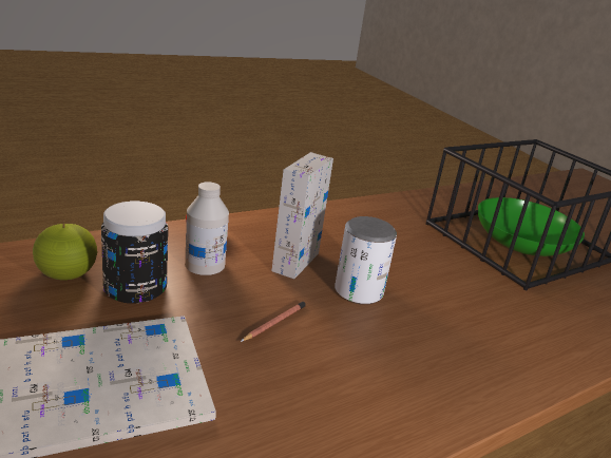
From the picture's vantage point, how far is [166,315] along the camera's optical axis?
0.743 m

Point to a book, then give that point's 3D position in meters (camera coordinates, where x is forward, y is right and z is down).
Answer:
(67, 393), at (0.591, -0.242, 0.167)

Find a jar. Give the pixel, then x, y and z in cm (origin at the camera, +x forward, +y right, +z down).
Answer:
(134,251), at (71.4, -21.1, 2.8)

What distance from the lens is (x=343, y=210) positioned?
1.098 meters

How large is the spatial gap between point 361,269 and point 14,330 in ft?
1.429

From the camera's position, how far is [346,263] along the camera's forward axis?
79.7 cm

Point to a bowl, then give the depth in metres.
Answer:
(529, 226), 1.116 metres

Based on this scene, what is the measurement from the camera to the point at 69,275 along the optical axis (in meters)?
0.762

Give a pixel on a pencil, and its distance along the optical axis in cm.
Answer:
[274,321], 74.7 cm

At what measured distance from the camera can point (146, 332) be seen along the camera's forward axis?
27.12 inches

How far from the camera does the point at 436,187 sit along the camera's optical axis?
1.051 meters

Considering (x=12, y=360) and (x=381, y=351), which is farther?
(x=381, y=351)

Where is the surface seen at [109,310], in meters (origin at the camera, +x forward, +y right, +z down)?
(0.737, -0.249, 0.104)

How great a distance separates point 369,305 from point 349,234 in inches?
4.48

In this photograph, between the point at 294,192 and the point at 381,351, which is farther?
the point at 294,192

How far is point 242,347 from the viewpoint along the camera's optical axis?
70.3 cm

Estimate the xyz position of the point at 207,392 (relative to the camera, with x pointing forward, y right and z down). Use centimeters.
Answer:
(61.4, -10.4, 17.4)

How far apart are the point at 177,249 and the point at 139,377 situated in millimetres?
299

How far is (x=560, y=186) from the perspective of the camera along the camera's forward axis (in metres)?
1.392

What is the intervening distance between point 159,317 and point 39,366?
0.510 feet

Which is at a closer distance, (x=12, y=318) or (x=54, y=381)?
(x=54, y=381)
